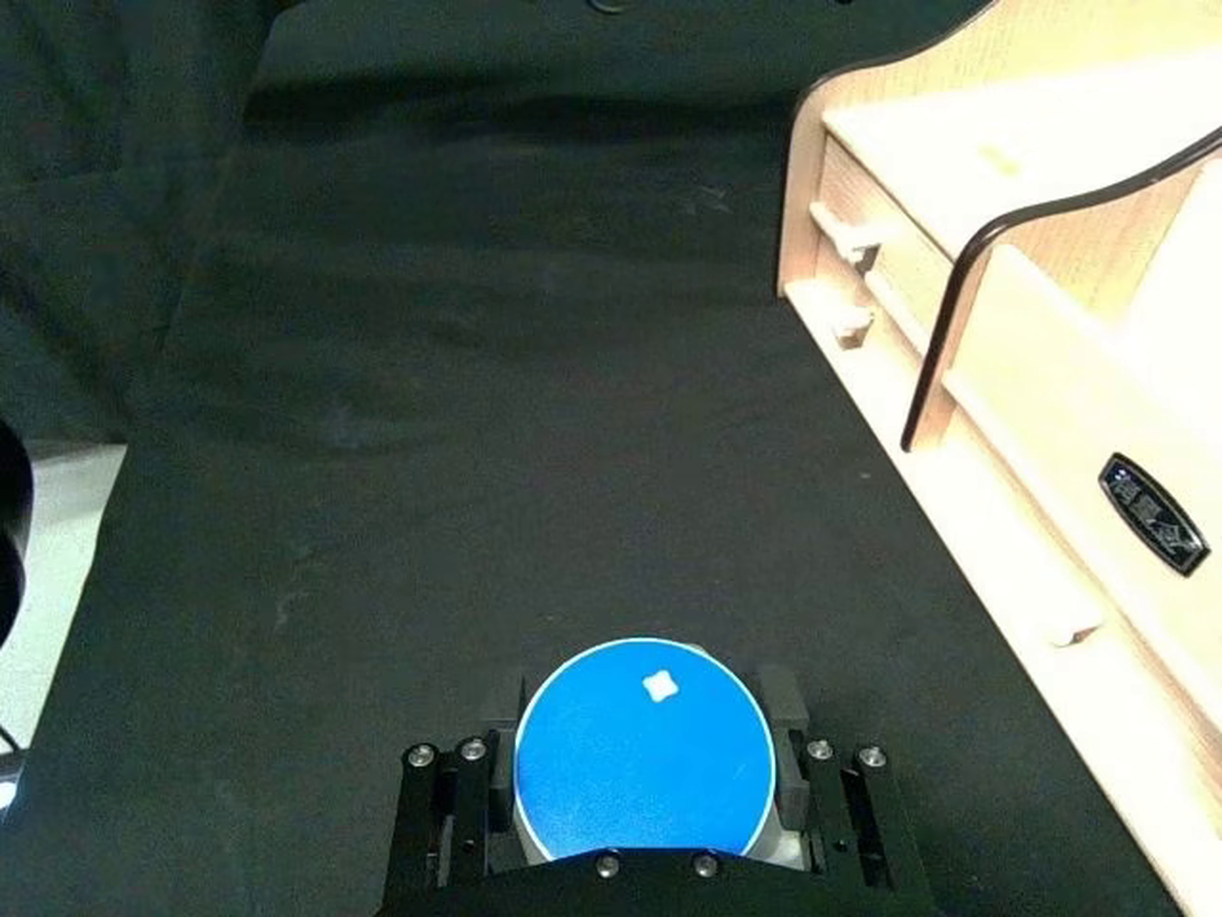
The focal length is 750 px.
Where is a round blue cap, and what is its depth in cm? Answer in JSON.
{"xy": [642, 736], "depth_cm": 14.0}
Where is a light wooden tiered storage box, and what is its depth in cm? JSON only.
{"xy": [1003, 234], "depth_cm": 20.2}
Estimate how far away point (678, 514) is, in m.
0.265
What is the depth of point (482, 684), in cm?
22.8
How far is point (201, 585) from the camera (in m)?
0.260
